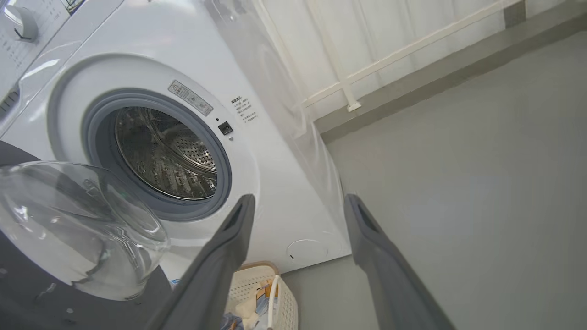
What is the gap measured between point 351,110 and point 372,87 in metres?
0.207

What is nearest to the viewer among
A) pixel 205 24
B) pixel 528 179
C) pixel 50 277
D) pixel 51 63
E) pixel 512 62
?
pixel 50 277

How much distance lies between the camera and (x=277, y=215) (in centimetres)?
50.9

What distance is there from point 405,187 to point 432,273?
0.923 feet

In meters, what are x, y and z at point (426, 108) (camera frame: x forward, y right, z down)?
(0.998, 0.599, -0.249)

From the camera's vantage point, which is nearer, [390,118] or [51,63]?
[51,63]

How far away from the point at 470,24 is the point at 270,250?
1262 millimetres

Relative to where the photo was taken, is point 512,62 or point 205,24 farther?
point 512,62

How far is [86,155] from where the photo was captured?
0.480m

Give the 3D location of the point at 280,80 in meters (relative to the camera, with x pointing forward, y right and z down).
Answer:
(0.546, -0.026, -0.201)

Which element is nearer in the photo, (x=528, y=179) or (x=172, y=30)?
(x=172, y=30)

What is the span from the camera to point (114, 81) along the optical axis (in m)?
0.391

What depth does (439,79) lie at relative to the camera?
1011 millimetres

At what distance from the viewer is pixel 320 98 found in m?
1.191

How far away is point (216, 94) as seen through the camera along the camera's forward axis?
375mm

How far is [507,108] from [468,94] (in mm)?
216

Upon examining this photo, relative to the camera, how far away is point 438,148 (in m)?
0.755

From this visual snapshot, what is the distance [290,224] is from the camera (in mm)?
521

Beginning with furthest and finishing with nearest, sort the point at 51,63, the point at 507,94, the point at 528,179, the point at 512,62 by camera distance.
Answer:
1. the point at 512,62
2. the point at 507,94
3. the point at 528,179
4. the point at 51,63

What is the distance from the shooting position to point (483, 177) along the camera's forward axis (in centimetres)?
57.8

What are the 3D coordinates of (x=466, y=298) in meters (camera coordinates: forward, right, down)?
(0.400, 0.320, 0.245)

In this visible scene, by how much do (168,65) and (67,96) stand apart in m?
0.235

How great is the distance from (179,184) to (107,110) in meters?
0.361
